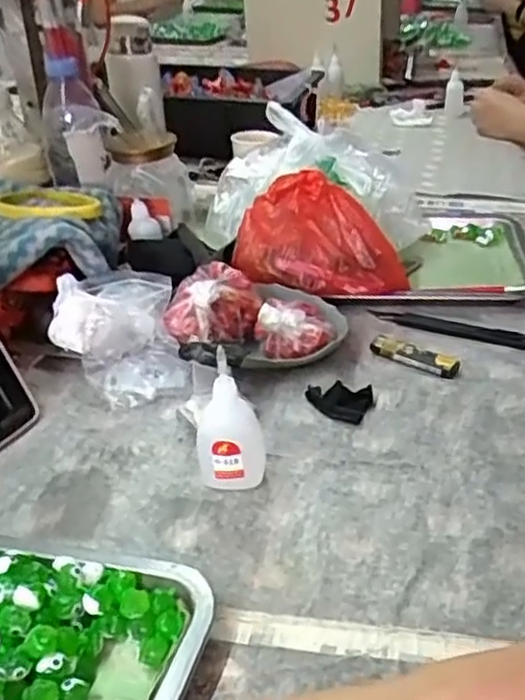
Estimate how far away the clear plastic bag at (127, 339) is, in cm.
57.8
